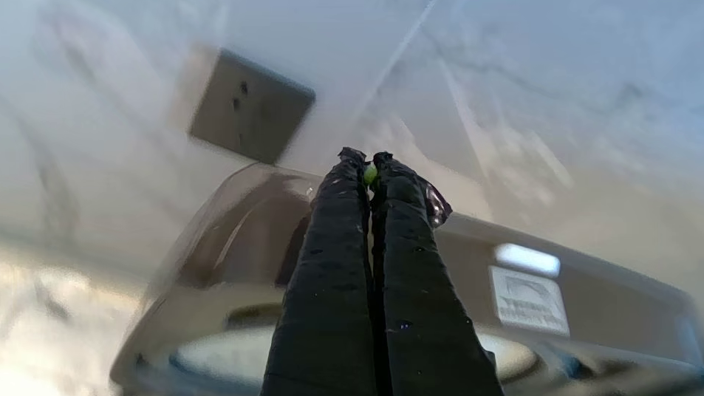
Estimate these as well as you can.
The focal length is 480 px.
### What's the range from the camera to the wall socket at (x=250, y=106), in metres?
0.430 m

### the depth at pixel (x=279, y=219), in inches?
6.1 in

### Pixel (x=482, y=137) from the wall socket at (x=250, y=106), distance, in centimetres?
22.4 cm

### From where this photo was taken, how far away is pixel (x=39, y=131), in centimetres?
43.0 cm

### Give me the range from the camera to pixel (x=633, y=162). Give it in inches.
20.4 in

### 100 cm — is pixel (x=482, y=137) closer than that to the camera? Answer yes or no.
yes

